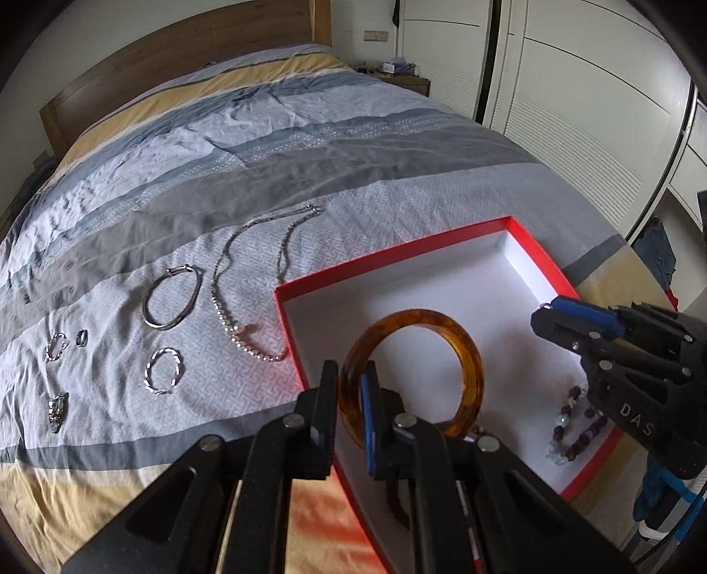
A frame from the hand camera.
i need the depth for the surface at (538,463)
~12.8 cm
How far is the surface at (538,463) to the surface at (293,253)?
~25.4 cm
Is the distance from the camera to the surface at (326,160) greater than the distance to the surface at (205,267)?
yes
Along the viewing direction, how far away is the surface at (293,253)?
~22.3 cm
Which has the lower depth value, the surface at (180,367) or the surface at (290,170)?
the surface at (180,367)
